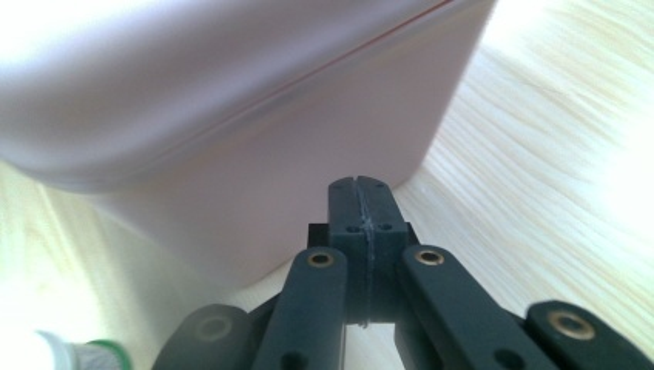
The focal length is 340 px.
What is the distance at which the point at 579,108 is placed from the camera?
0.234 metres

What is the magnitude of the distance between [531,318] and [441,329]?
16mm

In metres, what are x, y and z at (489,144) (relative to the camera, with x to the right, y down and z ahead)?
(0.109, -0.027, 0.222)

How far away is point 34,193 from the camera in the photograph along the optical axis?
213 millimetres

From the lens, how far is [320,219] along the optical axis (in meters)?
0.170

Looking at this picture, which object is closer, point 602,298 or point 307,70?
point 307,70

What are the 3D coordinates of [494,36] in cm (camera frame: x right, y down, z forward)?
(13.7, -12.1, 27.2)

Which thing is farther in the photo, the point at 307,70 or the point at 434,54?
the point at 434,54

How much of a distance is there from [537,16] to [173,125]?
32.9 cm

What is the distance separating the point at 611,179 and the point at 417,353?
0.707 ft

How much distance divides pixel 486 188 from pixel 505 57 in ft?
0.398

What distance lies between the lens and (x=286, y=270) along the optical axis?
0.185m

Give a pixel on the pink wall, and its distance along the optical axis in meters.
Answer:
[255, 154], 0.085 meters

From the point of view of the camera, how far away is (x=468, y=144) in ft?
0.732

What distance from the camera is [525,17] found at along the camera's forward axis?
28.2 cm

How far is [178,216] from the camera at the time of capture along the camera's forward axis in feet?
0.278

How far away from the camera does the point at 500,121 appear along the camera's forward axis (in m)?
0.231

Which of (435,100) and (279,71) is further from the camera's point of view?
(435,100)
